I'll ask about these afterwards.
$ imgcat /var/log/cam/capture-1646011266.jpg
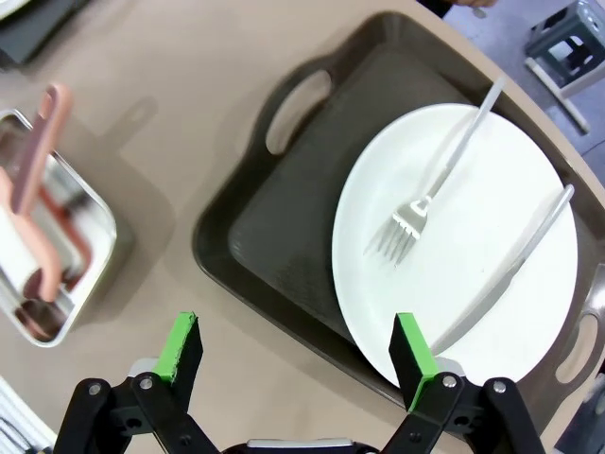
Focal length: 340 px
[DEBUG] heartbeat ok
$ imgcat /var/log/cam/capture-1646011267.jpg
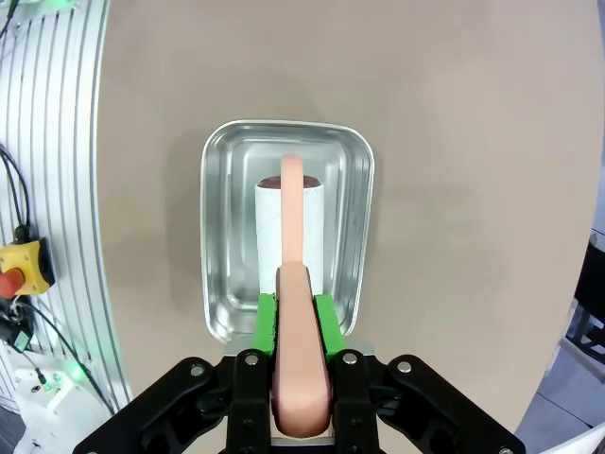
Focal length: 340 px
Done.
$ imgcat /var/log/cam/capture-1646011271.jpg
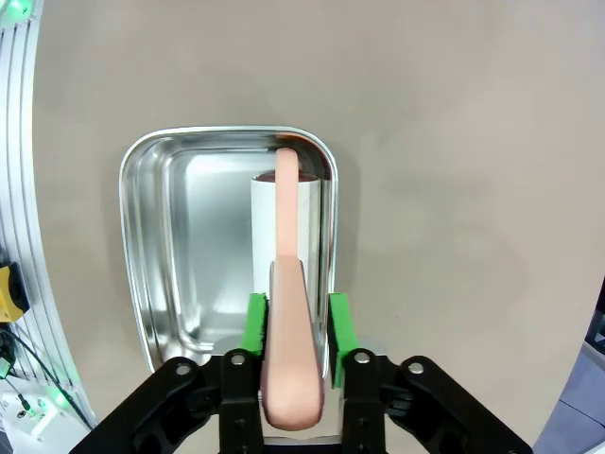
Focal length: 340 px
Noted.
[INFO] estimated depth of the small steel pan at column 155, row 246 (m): 0.227
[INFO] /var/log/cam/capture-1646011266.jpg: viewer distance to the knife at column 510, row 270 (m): 0.269
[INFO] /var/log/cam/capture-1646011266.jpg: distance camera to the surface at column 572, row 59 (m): 1.116
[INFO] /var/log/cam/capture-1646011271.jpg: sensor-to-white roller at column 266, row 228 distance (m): 0.202
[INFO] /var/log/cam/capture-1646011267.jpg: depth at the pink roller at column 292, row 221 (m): 0.187
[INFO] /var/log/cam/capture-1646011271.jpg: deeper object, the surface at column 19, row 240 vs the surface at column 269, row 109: surface at column 19, row 240
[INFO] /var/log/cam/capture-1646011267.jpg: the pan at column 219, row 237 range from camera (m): 0.297
